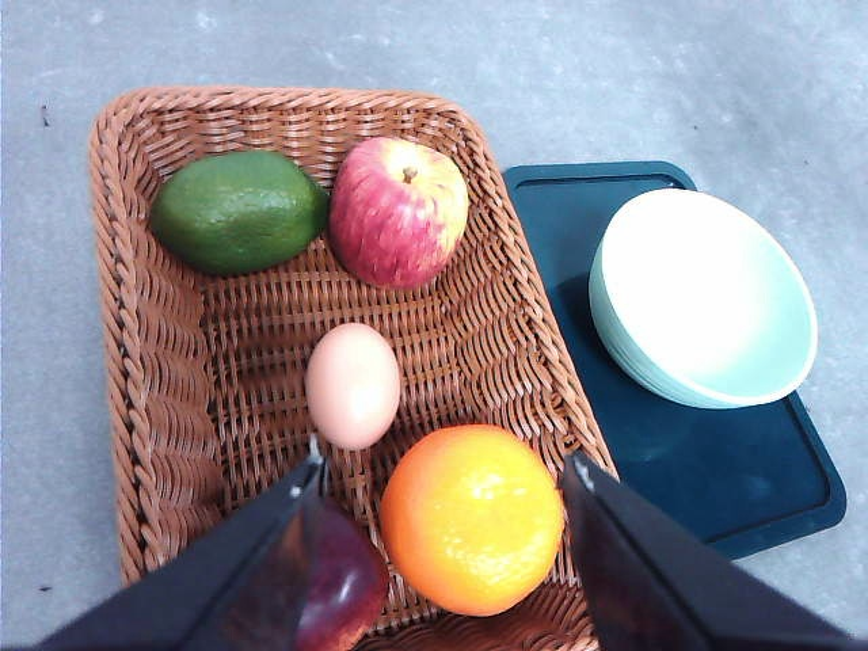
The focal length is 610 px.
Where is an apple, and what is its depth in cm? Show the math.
Pixel: (399, 195)
Edges: (378, 285), (416, 144)
Apparent size = sqrt((416 - 378)**2 + (285 - 144)**2) = 146 px
Physical size ~ 7.6 cm
Depth = focal length * physical size / apparent size = 610 * 7.6 / 146 = 31.8 cm
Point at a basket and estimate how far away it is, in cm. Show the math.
Pixel: (206, 353)
Edges: (106, 339), (540, 283)
Apparent size = sqrt((540 - 106)**2 + (339 - 283)**2) = 438 px
Physical size ~ 19.9 cm
Depth = focal length * physical size / apparent size = 610 * 19.9 / 438 = 27.7 cm
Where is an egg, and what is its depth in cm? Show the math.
Pixel: (354, 376)
Edges: (352, 323), (352, 449)
Apparent size = 449 - 323 = 126 px
Physical size ~ 6.0 cm
Depth = focal length * physical size / apparent size = 610 * 6.0 / 126 = 29.0 cm
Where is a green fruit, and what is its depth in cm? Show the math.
Pixel: (239, 210)
Edges: (188, 262), (289, 160)
Apparent size = sqrt((289 - 188)**2 + (262 - 160)**2) = 144 px
Physical size ~ 6.9 cm
Depth = focal length * physical size / apparent size = 610 * 6.9 / 144 = 29.2 cm
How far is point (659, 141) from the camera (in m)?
0.49
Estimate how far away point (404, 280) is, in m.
0.32
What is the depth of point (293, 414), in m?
0.30
